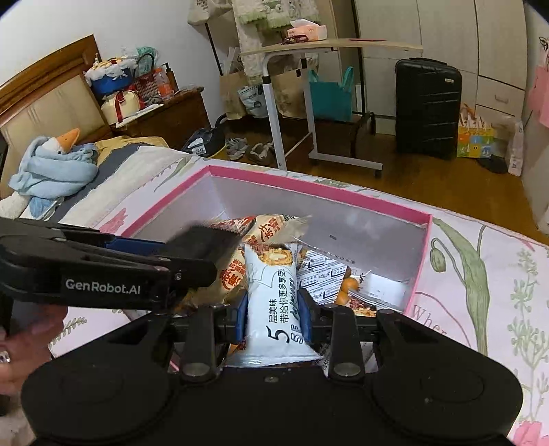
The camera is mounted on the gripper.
In camera coordinates, the spot at [404, 176] has a depth of 111.4cm.
The white snack packet near [275, 302] lies at a distance from the spot at [372, 82] of about 153.9cm.
The spot at [294, 261] is more remote from the camera than the white snack packet near [275, 302] by 2.5cm.
Of the spot at [372, 82] and the spot at [92, 55], the one in front from the camera's view is the spot at [92, 55].
Along the camera's viewing axis, the spot at [159, 206] is 29.3cm out.
